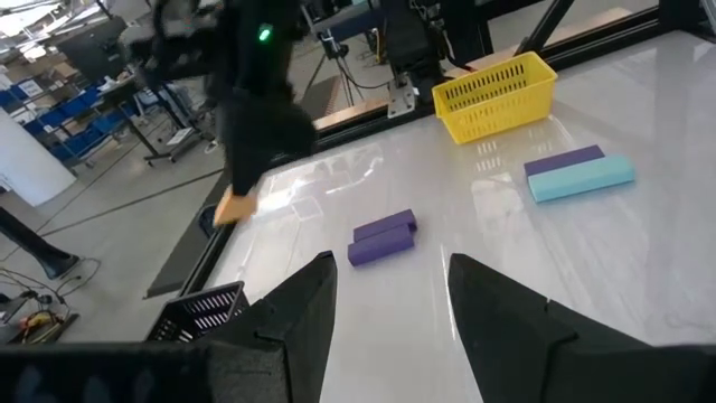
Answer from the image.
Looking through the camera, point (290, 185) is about 64.7 cm away.
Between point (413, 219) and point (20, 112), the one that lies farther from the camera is point (20, 112).
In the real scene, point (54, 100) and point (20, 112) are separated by 45.3 cm, point to point.
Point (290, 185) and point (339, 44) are 62.6 cm apart.
